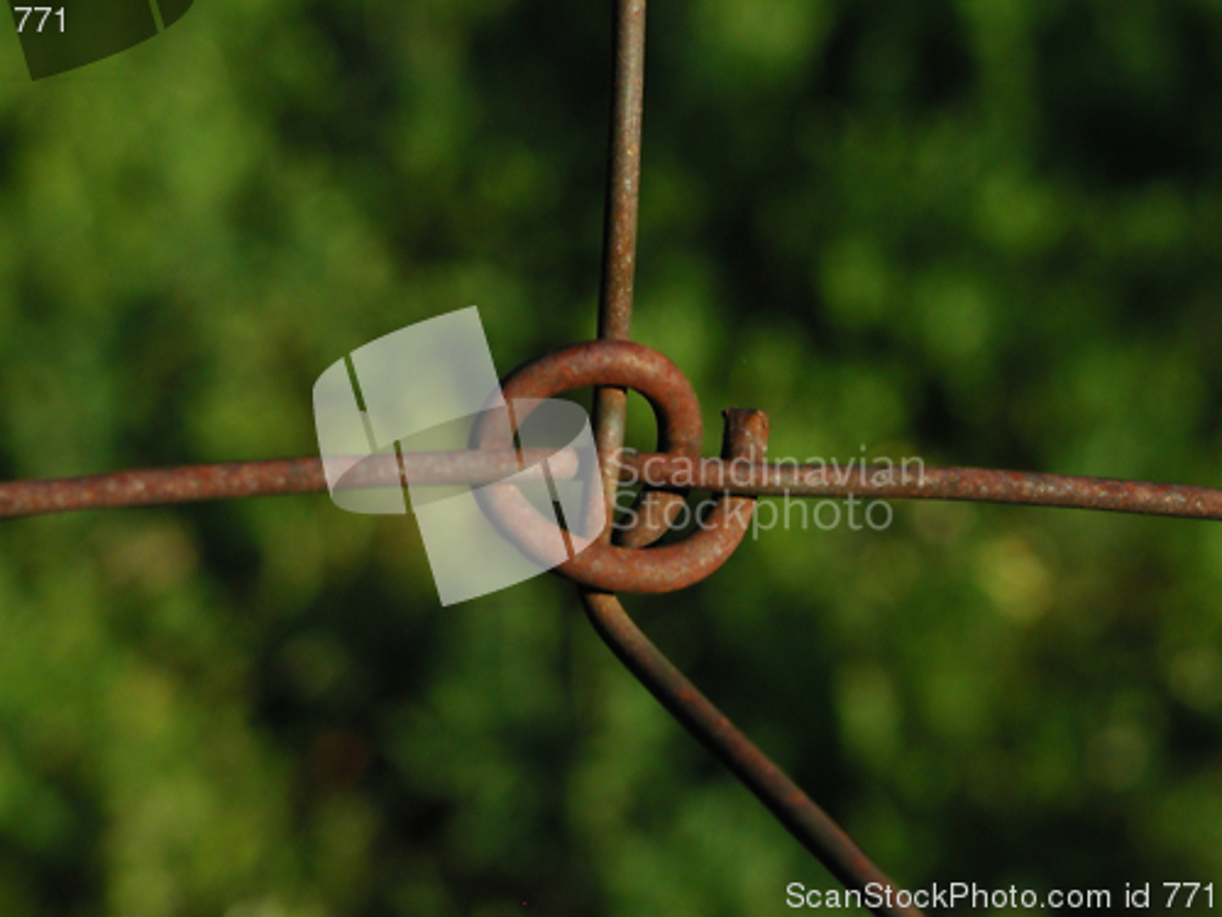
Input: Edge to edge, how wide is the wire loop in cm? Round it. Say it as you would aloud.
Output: Two centimetres
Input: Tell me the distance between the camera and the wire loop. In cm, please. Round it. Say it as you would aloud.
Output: Thirteen centimetres
